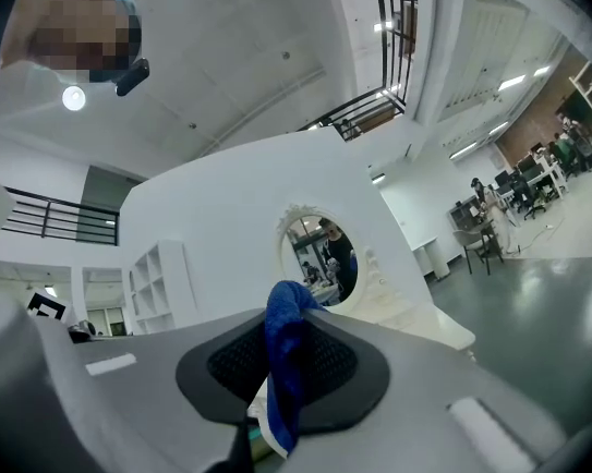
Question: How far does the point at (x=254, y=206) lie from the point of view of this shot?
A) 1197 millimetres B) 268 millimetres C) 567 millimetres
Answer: A

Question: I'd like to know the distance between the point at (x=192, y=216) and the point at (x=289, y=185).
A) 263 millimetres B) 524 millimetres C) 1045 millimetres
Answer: C

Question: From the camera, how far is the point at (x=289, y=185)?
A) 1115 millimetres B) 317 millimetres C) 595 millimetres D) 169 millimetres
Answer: A

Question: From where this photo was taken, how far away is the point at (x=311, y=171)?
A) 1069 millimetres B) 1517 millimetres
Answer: A

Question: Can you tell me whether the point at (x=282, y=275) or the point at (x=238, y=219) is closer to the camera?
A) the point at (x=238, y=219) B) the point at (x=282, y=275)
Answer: B

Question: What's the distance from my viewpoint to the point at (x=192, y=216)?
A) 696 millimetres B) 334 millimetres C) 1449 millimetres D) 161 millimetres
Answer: C

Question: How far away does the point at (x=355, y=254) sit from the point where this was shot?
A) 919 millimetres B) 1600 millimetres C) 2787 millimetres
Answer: A

